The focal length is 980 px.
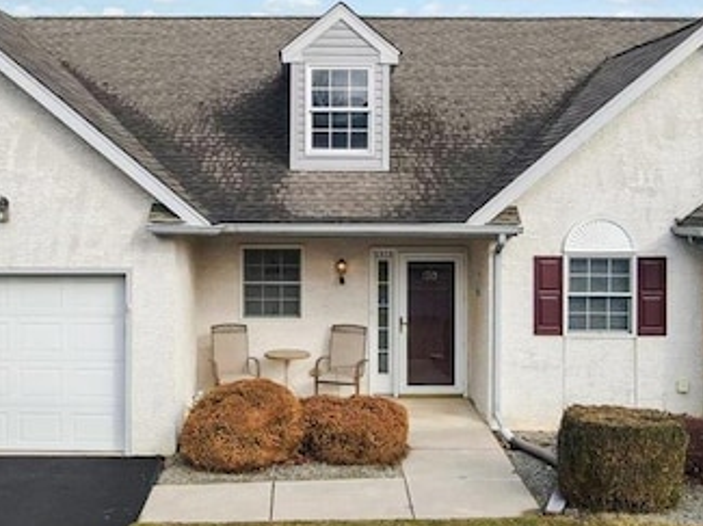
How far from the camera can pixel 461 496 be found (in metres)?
11.1

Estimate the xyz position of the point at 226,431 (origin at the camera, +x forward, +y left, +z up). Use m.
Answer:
(12.06, 1.56, -2.08)

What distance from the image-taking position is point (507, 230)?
539 inches

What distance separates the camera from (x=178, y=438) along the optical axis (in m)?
12.8

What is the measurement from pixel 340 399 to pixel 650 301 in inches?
186

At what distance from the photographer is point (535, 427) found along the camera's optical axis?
1418 centimetres

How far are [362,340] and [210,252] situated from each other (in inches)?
109

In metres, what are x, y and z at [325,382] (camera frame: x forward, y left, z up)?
(14.97, 0.41, -1.81)

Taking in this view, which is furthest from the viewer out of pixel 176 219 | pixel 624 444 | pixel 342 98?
pixel 342 98

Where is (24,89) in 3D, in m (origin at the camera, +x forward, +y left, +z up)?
(12.20, 4.17, 2.21)

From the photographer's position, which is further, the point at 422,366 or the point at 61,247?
the point at 422,366

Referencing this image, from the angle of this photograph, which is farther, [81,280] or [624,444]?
[81,280]

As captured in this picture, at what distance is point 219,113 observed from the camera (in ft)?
52.9

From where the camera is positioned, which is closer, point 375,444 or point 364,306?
point 375,444

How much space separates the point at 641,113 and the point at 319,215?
15.9 feet

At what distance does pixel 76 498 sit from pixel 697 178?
9.54 m

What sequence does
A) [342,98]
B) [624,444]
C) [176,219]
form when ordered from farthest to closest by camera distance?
[342,98] → [176,219] → [624,444]

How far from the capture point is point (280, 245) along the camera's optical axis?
15403mm

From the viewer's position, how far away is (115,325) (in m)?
12.7

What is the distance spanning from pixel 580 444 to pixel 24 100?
7966 mm

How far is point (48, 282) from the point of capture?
496 inches

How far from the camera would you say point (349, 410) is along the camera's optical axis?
12637mm

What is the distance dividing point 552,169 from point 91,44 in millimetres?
8844
